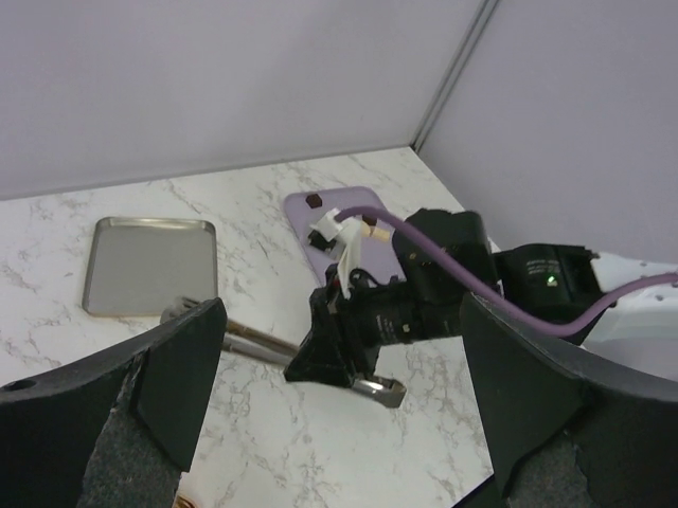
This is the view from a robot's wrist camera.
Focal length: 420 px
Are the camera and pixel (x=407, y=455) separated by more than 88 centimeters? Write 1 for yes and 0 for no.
0
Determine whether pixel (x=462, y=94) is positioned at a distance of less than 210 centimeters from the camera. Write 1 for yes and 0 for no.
1
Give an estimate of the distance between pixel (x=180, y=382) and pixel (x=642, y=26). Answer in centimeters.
about 88.1 centimeters
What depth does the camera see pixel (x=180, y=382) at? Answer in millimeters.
about 109 millimeters
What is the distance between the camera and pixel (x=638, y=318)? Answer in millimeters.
about 314 millimeters
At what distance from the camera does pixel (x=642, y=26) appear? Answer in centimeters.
about 67.7 centimeters
